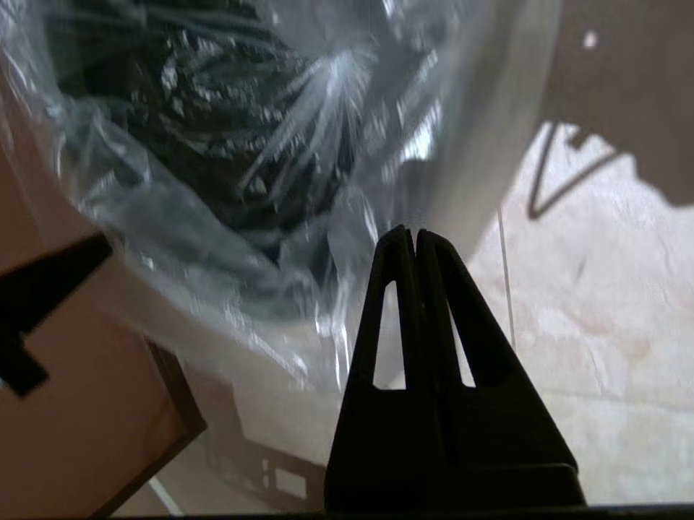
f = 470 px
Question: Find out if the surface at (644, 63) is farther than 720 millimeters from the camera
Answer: no

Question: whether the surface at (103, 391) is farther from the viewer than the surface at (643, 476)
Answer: yes

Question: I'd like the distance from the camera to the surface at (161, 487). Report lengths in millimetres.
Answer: about 1127 millimeters

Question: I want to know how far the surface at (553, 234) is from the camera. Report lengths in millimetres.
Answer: about 434 millimeters

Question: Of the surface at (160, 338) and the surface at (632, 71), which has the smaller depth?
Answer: the surface at (632, 71)

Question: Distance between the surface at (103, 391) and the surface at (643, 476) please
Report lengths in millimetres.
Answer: about 761 millimeters

